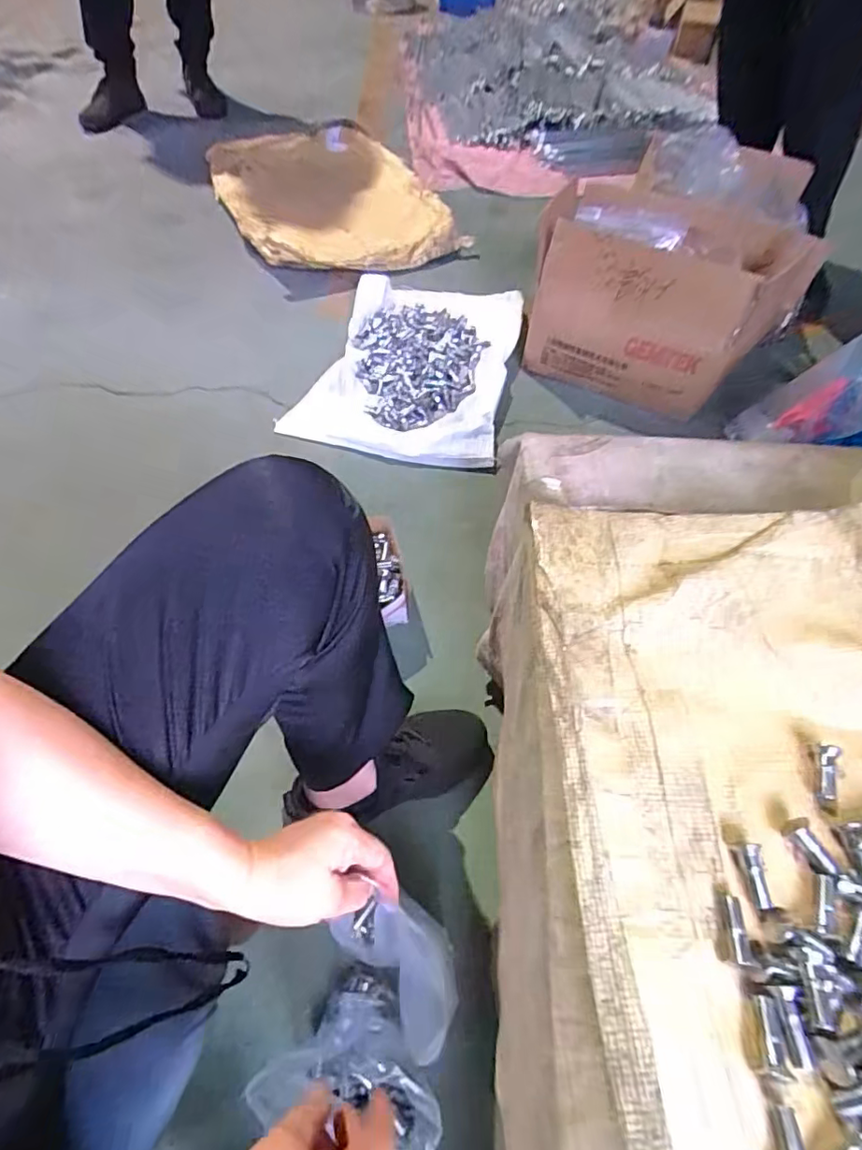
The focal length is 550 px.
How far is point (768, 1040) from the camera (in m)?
0.281
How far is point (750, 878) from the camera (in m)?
0.326
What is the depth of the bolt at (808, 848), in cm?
34.3
